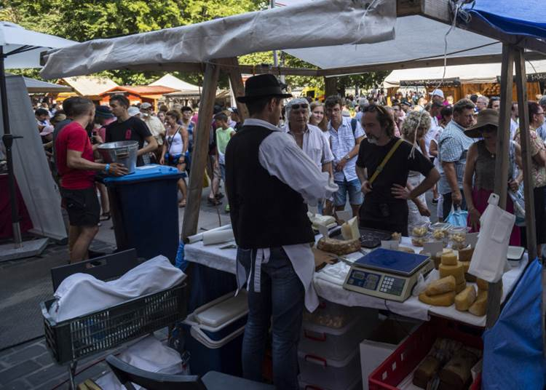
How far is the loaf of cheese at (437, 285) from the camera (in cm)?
243.4
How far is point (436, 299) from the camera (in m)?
2.403
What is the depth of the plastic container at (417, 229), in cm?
330.9
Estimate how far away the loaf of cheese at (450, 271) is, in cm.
254.7
